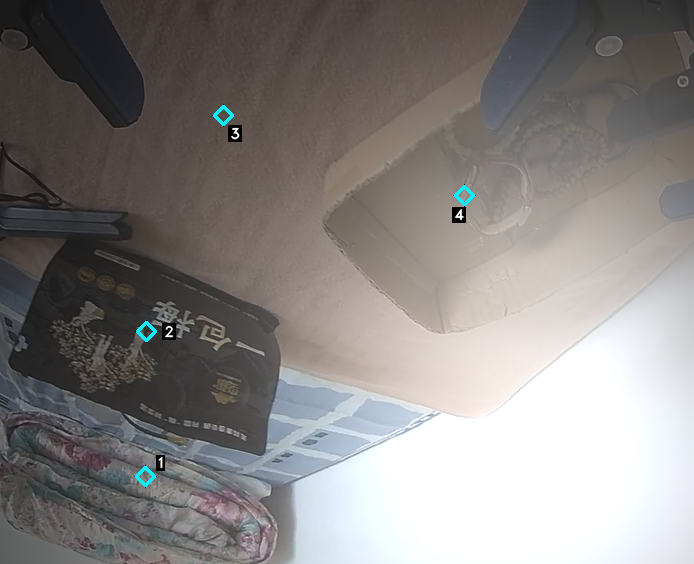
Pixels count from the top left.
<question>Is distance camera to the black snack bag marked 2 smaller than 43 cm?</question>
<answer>Yes.</answer>
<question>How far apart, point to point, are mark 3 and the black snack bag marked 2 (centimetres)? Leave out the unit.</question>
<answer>19.5</answer>
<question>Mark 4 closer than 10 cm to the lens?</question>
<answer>No.</answer>
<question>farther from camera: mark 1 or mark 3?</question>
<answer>mark 1</answer>
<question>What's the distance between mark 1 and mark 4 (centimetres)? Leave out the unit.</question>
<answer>92.9</answer>
